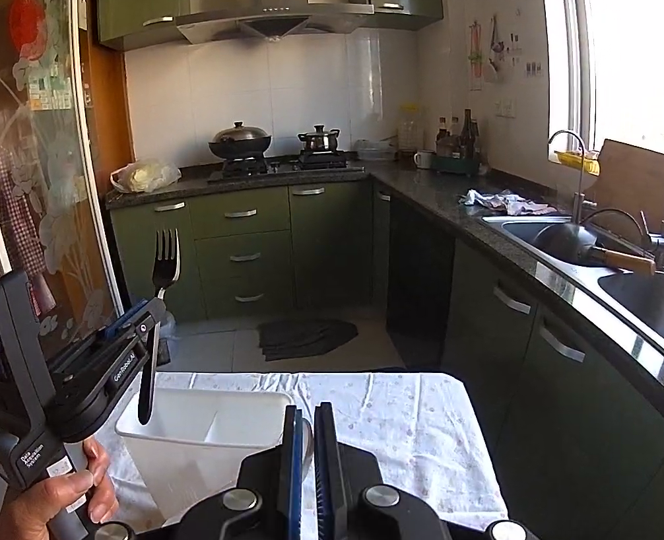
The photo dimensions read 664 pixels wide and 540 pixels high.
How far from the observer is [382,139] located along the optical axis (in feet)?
7.891

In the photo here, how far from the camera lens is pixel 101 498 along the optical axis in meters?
0.213

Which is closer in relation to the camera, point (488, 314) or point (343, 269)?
point (488, 314)

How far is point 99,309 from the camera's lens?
5.278ft

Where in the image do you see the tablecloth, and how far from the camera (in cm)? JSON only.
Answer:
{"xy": [409, 434], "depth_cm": 47.7}

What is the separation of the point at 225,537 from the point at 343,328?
2.059 meters

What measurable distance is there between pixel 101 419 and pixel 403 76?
8.278 feet

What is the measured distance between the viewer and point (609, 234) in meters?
0.939

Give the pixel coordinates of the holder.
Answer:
(199,434)

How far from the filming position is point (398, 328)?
1.731 m

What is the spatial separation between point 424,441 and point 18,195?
134.4 cm

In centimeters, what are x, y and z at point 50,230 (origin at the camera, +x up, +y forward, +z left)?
(17.8, 123.9, 102.7)

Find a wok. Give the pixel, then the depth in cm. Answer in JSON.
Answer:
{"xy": [239, 139], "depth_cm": 190.7}

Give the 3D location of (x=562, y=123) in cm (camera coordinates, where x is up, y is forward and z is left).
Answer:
(59.6, 134.0, -90.3)

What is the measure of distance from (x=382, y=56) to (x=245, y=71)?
815 millimetres

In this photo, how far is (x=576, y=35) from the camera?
1.183 meters

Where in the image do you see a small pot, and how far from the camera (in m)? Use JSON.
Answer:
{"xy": [318, 139], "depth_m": 2.050}

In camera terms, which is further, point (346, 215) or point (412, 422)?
point (346, 215)

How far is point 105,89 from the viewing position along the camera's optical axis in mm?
1772

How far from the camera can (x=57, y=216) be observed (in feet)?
4.257
